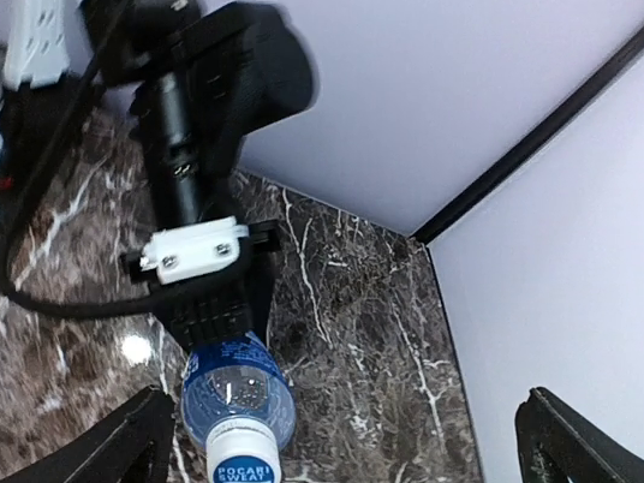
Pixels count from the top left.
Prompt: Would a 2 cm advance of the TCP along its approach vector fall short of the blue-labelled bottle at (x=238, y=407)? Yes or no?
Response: yes

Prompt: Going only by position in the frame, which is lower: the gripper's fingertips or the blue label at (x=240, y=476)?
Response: The blue label at (x=240, y=476) is lower in the frame.

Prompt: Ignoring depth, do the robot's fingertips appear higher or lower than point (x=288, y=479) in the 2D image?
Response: The robot's fingertips are higher in the 2D image.

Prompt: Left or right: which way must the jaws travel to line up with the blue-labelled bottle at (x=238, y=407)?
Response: Left, no doubt.

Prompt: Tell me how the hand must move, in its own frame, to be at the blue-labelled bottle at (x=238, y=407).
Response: It's 4.8 cm left, 6.3 cm down and 4.7 cm forward.

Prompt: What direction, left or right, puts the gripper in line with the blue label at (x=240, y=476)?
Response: It's left for the blue label at (x=240, y=476).

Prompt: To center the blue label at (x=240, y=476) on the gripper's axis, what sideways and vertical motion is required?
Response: The in-plane displacement from the gripper axis to the blue label at (x=240, y=476) amounts to 4.2 cm left and 6.7 cm down.

